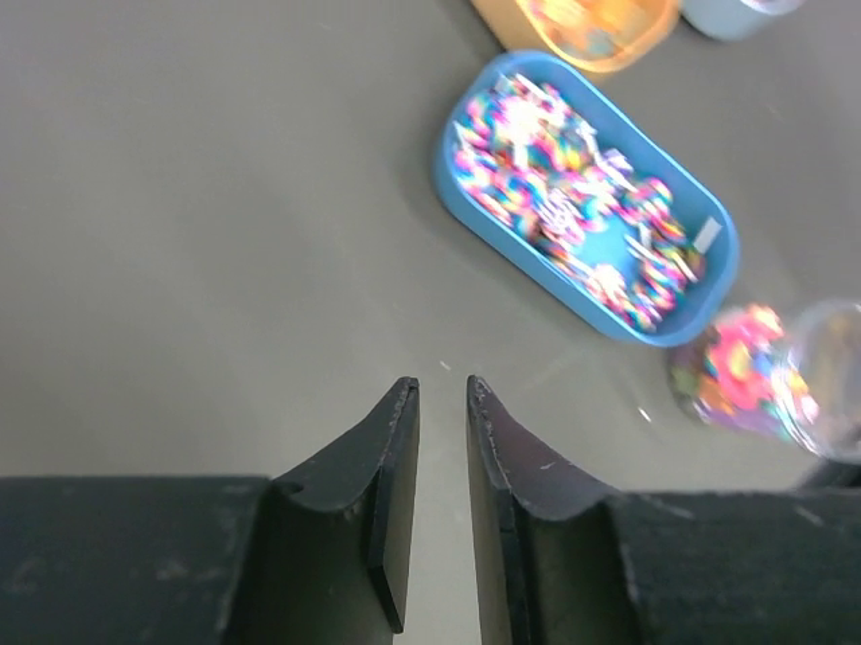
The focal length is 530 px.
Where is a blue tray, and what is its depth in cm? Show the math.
Pixel: (694, 204)
Edges: (461, 100), (719, 305)
Size in pixels = √((719 − 461)² + (305 − 100)²) = 330 px
Physical size ≈ 19.6 cm
Distance = focal length × physical size ÷ size in pixels = 530 × 19.6 ÷ 330 = 31.5 cm
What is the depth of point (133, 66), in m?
0.28
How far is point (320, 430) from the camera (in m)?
0.30
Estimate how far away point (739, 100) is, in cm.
37.5
